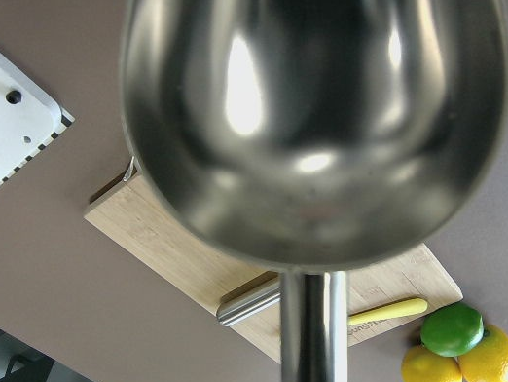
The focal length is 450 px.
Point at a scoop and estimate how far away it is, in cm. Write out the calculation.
Position in the image: (314, 89)
Endpoints: (147, 177), (480, 177)
Size in the image = 480 - 147 = 333 px
Physical size ≈ 8.6 cm
Depth = focal length * physical size / size in the image = 450 * 8.6 / 333 = 11.6 cm
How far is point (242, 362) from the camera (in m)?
0.595
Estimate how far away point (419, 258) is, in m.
0.451
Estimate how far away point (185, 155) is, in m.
0.112
